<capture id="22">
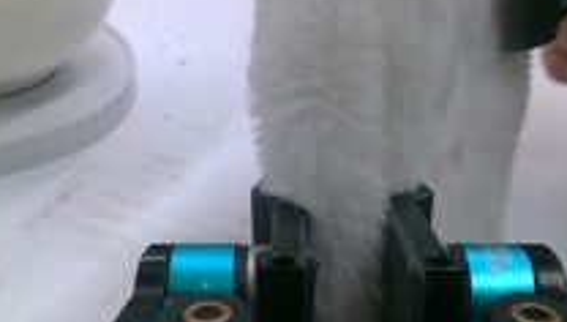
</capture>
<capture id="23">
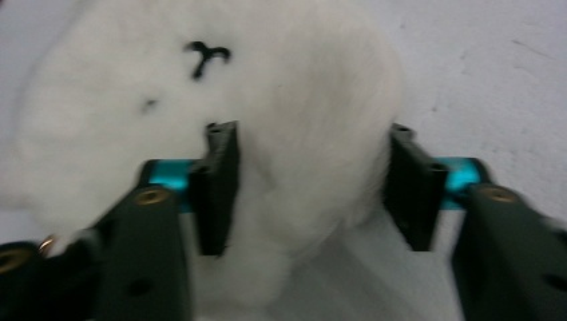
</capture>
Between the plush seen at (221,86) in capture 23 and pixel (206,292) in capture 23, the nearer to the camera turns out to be pixel (206,292) in capture 23.
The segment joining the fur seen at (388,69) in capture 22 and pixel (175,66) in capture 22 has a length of 0.260 metres.
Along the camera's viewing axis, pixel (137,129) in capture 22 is 0.287 metres out.
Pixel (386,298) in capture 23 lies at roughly 0.098 metres from the camera.
